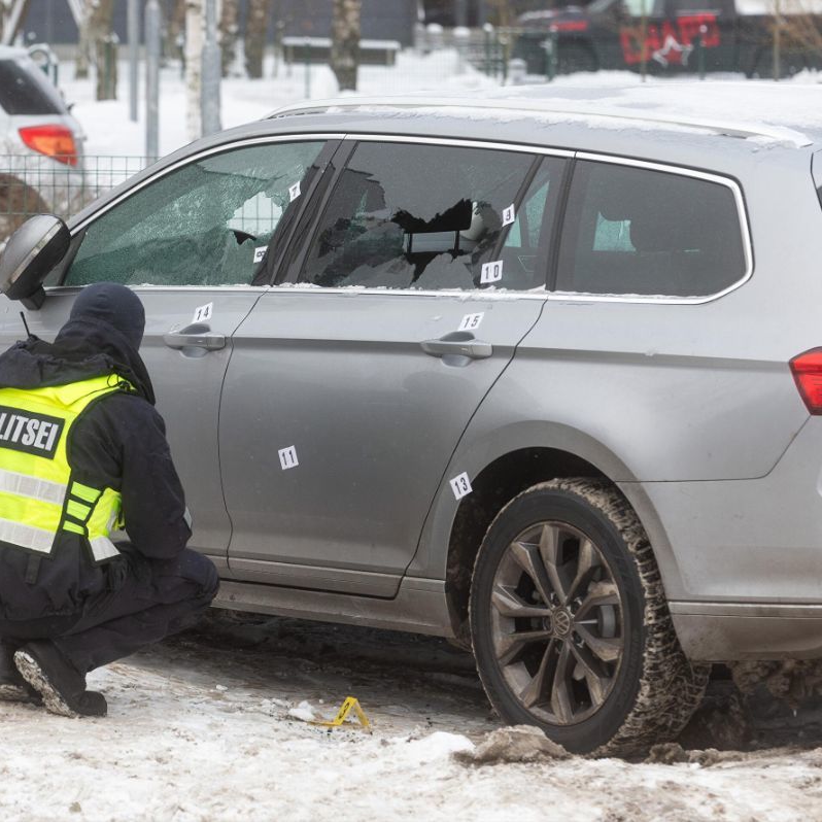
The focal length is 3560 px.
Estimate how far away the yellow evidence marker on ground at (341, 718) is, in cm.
981.6
